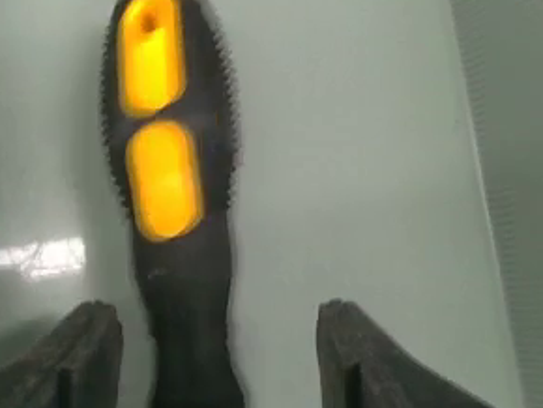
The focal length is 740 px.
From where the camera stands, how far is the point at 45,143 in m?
0.191

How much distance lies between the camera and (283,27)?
22.1cm

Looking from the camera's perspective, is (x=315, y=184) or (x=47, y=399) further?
(x=315, y=184)

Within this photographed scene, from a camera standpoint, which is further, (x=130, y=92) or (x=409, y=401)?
(x=130, y=92)

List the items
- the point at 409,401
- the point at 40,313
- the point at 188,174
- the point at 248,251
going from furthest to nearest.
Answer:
the point at 248,251, the point at 40,313, the point at 188,174, the point at 409,401

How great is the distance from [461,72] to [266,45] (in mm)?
67

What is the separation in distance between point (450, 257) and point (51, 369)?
0.156m

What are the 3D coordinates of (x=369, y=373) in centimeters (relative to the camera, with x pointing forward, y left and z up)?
(10.0, -1.3, -2.3)

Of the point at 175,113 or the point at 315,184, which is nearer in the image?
the point at 175,113

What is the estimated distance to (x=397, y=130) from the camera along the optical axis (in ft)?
0.756

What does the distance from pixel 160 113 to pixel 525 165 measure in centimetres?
12.9

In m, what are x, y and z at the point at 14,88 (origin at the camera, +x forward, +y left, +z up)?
(0.189, 0.067, 0.030)

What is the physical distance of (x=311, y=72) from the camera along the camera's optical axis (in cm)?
22.2

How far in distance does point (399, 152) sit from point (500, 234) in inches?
1.65

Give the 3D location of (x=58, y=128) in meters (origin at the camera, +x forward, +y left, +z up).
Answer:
(0.192, 0.056, 0.020)

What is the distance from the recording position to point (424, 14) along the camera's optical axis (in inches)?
9.41

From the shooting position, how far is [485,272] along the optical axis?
0.235 metres

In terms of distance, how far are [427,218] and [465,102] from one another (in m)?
0.041

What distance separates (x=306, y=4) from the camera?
22.4 centimetres

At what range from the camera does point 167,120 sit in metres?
0.137

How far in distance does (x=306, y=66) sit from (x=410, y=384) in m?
0.141

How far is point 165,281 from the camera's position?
0.442ft

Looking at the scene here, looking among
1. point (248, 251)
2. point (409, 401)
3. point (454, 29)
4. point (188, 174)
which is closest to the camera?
point (409, 401)
